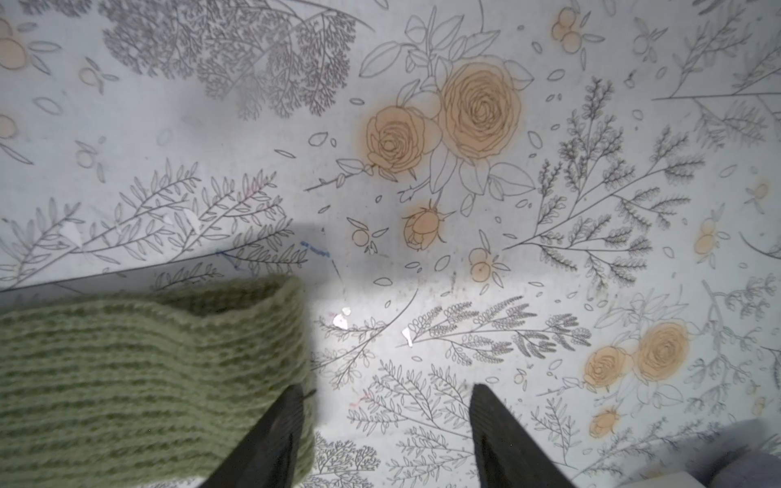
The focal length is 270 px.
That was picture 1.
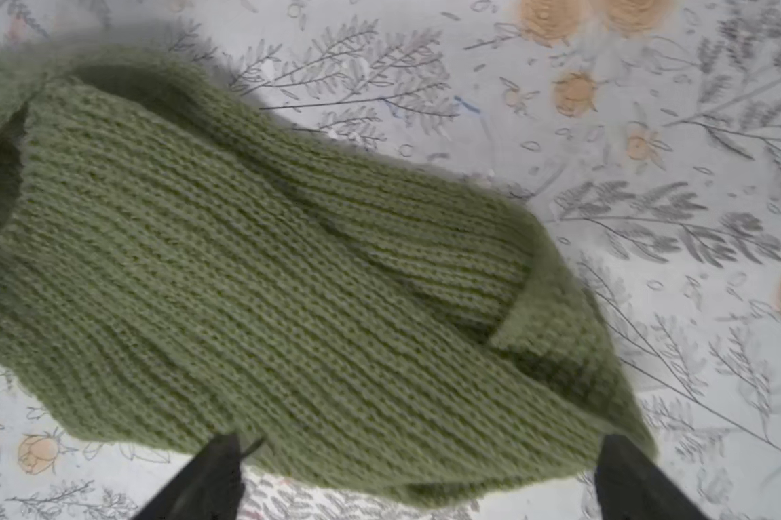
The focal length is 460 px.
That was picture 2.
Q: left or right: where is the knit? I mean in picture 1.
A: Left
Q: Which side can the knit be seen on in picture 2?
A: Left
